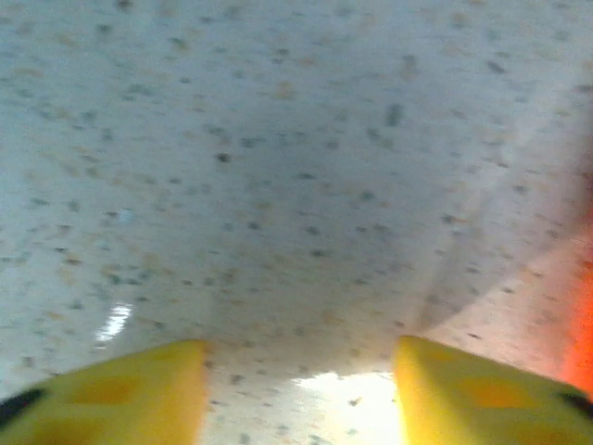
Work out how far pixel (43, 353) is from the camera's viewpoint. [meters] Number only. 0.09
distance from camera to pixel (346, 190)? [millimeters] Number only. 87
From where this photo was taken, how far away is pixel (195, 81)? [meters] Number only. 0.08
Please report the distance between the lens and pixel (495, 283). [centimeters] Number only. 9
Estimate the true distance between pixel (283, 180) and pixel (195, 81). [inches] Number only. 1
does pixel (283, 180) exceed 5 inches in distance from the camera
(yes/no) No.
